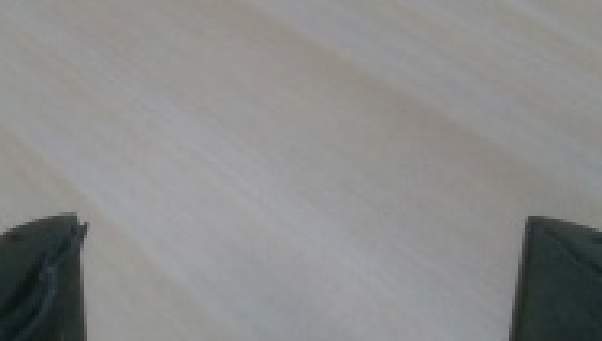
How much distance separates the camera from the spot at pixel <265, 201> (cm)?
About 18.1 centimeters from the camera.

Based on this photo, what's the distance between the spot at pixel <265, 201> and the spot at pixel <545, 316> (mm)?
Best guess: 96 millimeters.

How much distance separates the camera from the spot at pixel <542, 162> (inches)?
That's 7.1 inches.

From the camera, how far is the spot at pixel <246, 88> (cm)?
About 20.4 centimeters.

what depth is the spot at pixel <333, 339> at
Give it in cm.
About 15.8 centimeters.

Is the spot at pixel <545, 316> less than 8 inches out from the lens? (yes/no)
yes

